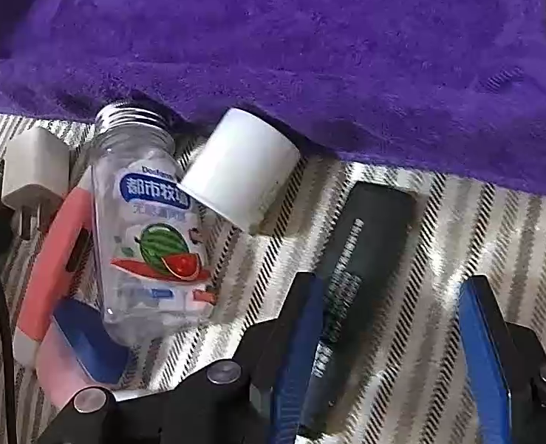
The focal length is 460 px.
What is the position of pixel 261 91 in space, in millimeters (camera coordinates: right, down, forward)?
(-4, -37, 127)

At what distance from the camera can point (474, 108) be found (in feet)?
0.34

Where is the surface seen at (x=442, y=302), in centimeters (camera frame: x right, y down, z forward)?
(5.0, 2.5, 12.8)

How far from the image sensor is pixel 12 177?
176mm

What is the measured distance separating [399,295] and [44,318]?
0.448 feet

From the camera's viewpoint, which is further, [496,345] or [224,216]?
[224,216]

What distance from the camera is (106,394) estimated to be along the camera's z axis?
0.261 ft

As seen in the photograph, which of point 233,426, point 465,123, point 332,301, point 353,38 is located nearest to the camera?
point 233,426

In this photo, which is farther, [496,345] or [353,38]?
[353,38]

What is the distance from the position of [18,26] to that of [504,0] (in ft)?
0.97

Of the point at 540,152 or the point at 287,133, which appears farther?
the point at 287,133

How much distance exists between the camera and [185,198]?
15.5 cm

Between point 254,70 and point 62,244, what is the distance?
105 millimetres

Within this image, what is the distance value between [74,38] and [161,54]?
0.07 meters

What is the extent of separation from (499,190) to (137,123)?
0.12 metres

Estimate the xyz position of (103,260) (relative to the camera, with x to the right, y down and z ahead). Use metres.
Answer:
(-0.052, 0.012, 0.130)

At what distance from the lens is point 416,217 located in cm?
13.8

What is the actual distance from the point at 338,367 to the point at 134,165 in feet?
0.29

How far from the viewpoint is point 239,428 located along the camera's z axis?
7.6 cm

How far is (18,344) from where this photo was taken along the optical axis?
0.542ft

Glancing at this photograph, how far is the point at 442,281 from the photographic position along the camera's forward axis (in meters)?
0.13

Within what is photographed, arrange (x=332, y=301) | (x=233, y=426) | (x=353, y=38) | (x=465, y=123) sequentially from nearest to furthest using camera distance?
(x=233, y=426), (x=465, y=123), (x=332, y=301), (x=353, y=38)

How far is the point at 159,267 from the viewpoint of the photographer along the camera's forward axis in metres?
0.13
